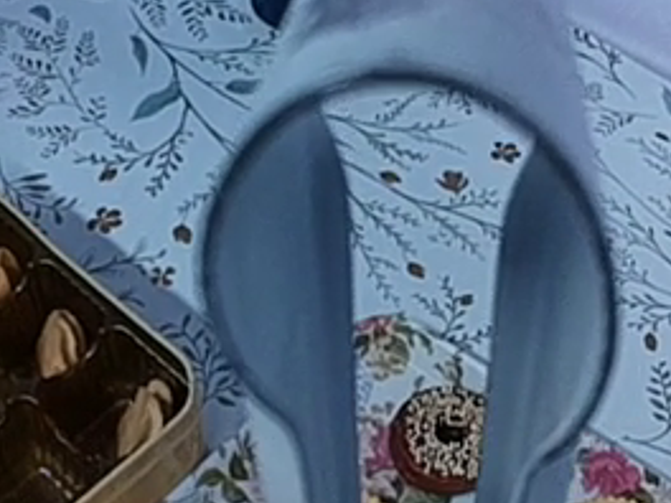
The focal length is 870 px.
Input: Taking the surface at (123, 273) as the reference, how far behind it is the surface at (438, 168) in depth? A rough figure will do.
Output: 2 inches.
